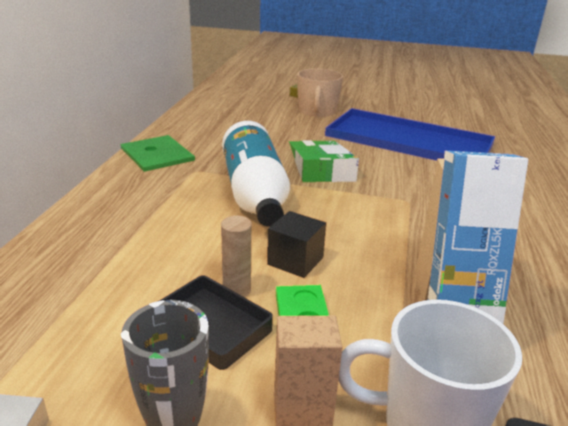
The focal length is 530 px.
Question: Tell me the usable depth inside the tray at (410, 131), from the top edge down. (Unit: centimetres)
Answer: 1.2

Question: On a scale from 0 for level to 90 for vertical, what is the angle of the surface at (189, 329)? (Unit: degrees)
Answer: 89

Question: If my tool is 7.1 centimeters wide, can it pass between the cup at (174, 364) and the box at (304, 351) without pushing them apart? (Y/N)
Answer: N.

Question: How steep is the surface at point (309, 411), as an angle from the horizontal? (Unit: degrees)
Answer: 90

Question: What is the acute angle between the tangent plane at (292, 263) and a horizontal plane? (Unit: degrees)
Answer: 90

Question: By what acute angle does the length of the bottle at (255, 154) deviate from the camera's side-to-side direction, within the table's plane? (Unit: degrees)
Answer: 79

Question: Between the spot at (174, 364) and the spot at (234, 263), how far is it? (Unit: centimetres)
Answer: 16.8

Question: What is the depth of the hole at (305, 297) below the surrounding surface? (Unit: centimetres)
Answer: 0.3

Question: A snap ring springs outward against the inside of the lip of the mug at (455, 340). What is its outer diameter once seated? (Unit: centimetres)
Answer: 7.6

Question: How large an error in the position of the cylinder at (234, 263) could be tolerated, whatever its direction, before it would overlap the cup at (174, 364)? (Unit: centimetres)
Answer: 11.3

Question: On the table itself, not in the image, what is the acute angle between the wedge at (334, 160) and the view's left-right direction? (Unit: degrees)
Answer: 83

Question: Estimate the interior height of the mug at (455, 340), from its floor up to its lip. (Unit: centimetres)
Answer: 8.0

